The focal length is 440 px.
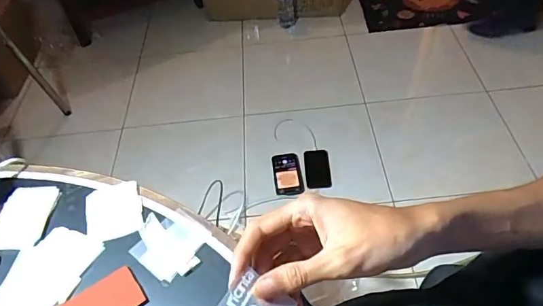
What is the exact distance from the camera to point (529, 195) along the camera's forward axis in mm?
362

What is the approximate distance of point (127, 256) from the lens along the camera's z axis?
471 millimetres

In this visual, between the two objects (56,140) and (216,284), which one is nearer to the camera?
(216,284)

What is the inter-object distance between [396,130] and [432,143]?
0.386ft

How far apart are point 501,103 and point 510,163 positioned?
20.3 cm

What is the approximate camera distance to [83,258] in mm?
474

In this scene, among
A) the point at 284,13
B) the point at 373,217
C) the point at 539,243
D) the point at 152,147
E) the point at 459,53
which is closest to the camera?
the point at 373,217

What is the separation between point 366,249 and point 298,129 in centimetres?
104.3

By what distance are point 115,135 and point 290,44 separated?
2.311 ft

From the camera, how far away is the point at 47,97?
1479 mm

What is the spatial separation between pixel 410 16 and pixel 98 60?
125.2cm

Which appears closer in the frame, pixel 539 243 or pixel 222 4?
pixel 539 243

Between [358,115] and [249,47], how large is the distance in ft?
1.80

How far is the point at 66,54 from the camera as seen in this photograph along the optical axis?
67.97 inches

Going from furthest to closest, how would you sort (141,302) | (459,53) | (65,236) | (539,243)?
1. (459,53)
2. (65,236)
3. (141,302)
4. (539,243)

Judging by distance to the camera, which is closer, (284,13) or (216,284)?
(216,284)

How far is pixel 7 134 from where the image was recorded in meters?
1.49

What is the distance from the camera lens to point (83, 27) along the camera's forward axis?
178.0 cm

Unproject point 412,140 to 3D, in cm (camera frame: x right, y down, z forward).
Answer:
(43.5, -3.8, 132.9)

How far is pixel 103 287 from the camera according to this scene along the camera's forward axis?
1.458ft

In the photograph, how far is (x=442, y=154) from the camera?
51.88 inches

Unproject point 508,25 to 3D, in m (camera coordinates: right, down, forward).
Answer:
(0.869, -0.466, 1.589)

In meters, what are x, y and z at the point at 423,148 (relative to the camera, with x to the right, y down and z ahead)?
(0.469, -0.013, 1.321)
